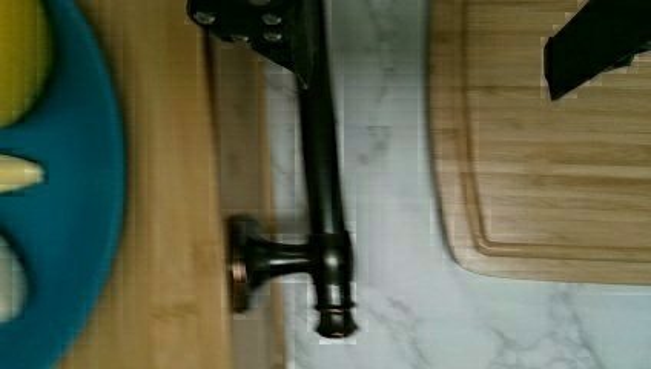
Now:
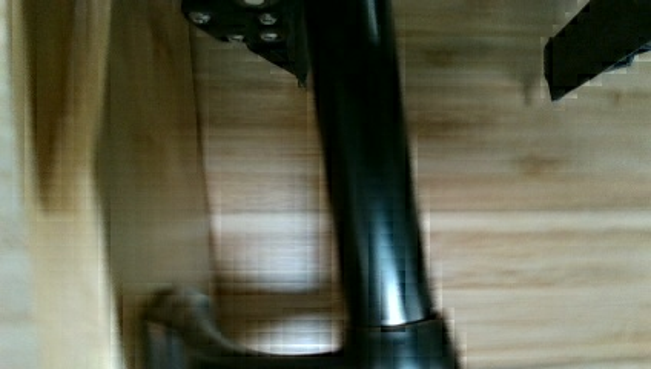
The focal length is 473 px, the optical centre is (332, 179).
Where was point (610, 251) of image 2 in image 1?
out of view
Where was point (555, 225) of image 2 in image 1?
out of view
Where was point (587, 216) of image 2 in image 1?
out of view
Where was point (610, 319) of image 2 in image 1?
out of view
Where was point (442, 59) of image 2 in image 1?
out of view
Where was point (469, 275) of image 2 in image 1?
out of view
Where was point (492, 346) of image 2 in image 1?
out of view
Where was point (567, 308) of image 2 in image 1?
out of view
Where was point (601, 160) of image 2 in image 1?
out of view
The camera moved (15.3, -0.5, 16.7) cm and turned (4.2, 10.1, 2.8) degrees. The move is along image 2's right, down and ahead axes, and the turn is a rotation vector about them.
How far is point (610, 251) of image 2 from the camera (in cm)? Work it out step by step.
Match in image 1: out of view, so can't triangulate
Depth by eye ~ 18.9 cm
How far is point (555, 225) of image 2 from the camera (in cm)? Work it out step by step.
Match in image 1: out of view, so can't triangulate
Depth by eye ~ 18.8 cm
